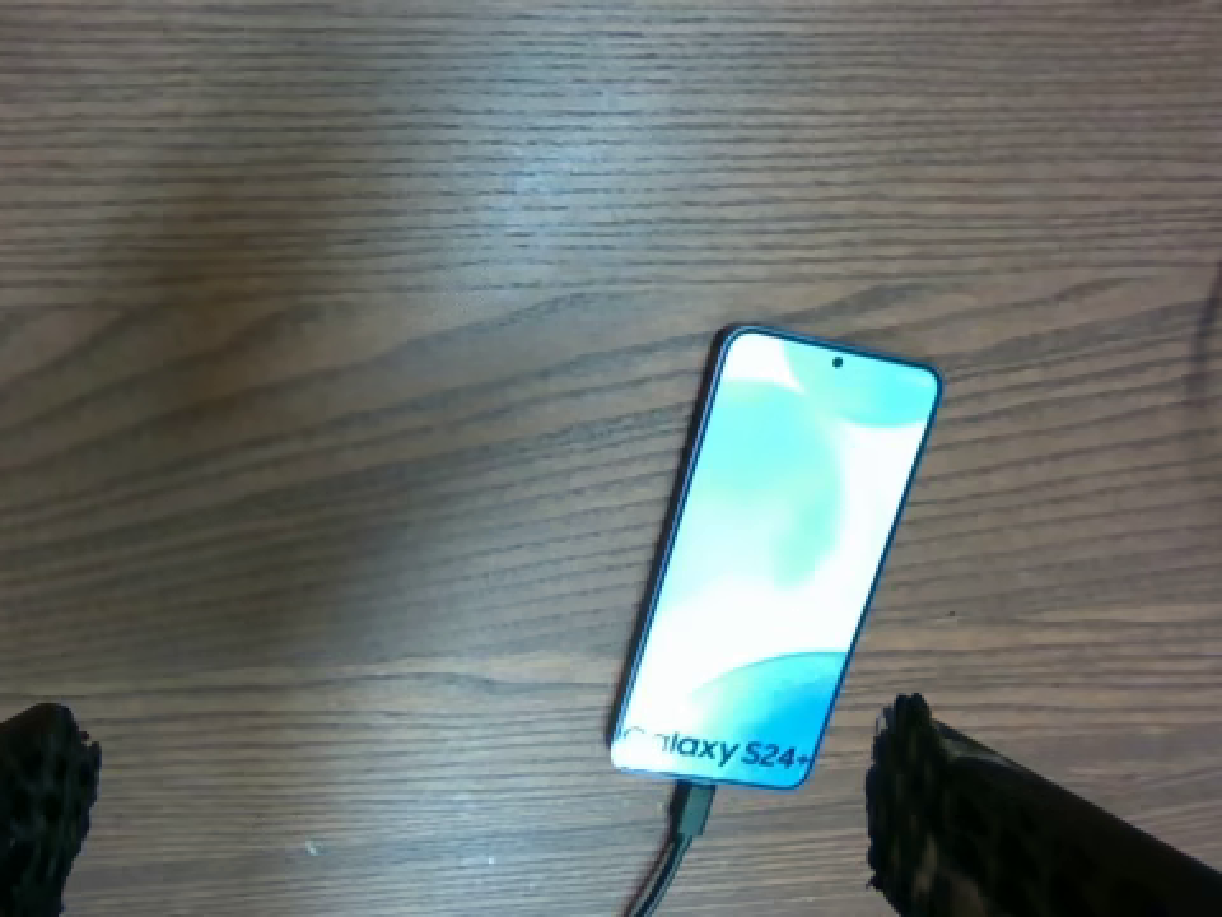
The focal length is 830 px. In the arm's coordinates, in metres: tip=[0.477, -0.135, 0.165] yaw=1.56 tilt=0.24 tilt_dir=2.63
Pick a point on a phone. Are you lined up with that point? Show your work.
Phone: pixel (821, 408)
Where the gripper would land: (424, 437)
Gap right in the image ≈ 0.124 m
Gap up in the image ≈ 0.010 m
Image right, in the arm's axes = (cos(yaw), sin(yaw)) = (cos(1.56), sin(1.56)) = (0.011, 1.000)
Image up, in the arm's axes = (-sin(yaw), cos(yaw)) = (-1.000, 0.011)
Move = gap right × image right + gap up × image up = 0.124 × (0.011, 1.000) + 0.010 × (-1.000, 0.011) = (-0.009, 0.124) m
New position = tip + move = (0.477, -0.135) + (-0.009, 0.124) = (0.468, -0.011) m
Distance to move = √((-0.009)² + 0.124²) = 0.124 m
Lined up (within 0.02 m)? 0.124 ≥ 0.02, so no
